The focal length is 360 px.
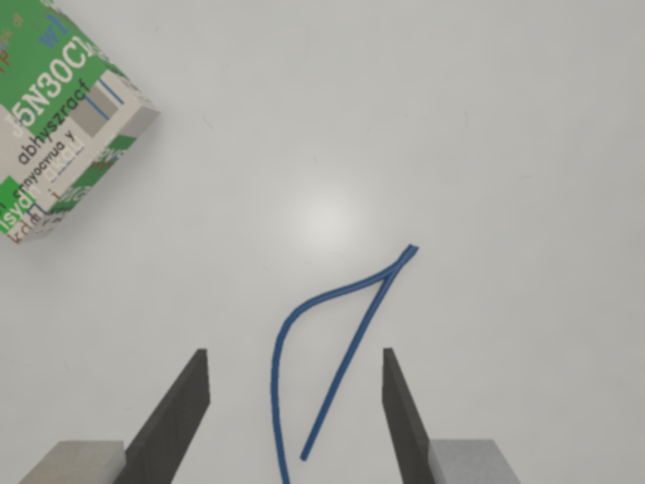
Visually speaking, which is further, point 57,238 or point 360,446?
point 360,446

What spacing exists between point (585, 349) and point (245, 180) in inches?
11.41

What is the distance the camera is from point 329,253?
26.2cm

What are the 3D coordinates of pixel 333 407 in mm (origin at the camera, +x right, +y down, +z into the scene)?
(9, 134, 287)

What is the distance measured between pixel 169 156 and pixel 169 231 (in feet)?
0.174

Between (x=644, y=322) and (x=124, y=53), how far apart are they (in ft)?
1.387

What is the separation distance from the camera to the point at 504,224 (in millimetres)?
257

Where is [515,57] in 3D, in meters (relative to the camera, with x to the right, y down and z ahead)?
(0.128, -0.122, 0.236)

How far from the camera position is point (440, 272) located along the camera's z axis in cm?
26.4

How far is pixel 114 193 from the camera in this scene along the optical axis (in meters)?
0.254

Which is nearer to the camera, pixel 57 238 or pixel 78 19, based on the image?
pixel 78 19

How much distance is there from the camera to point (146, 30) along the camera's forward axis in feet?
0.764

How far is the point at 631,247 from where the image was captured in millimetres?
260

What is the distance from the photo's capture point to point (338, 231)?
10.18 inches

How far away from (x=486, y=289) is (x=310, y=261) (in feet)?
0.440

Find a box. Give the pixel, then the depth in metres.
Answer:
[57,116], 0.219 metres

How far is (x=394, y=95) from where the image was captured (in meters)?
0.240
